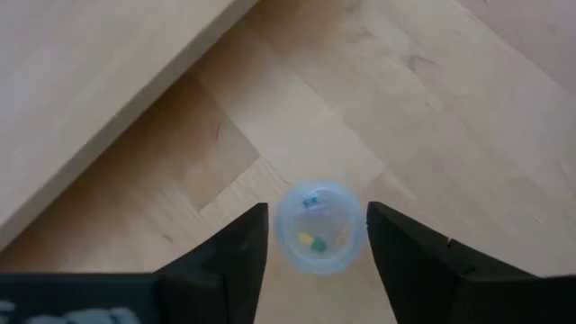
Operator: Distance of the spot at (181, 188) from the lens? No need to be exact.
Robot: Approximately 17 centimetres.
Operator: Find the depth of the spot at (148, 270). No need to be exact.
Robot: Approximately 16 centimetres.
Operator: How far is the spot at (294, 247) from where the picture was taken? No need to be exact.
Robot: Approximately 15 centimetres.
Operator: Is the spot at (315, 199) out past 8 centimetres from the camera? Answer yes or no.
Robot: Yes.
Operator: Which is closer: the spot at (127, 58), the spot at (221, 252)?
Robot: The spot at (221, 252).
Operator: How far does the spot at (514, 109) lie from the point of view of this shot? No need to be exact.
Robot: Approximately 15 centimetres.
